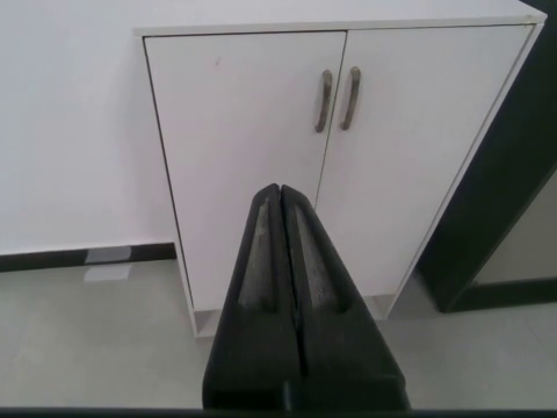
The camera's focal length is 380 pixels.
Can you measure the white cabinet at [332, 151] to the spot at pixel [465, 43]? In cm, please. 21.4 centimeters.
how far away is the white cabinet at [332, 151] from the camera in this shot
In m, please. 0.585 meters.
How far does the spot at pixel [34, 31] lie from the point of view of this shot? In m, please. 0.632 meters.
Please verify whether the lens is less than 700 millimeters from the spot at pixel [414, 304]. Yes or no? No.
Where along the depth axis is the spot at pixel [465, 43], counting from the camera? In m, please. 0.500 meters.
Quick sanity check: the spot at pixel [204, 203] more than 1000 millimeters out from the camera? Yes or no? No.
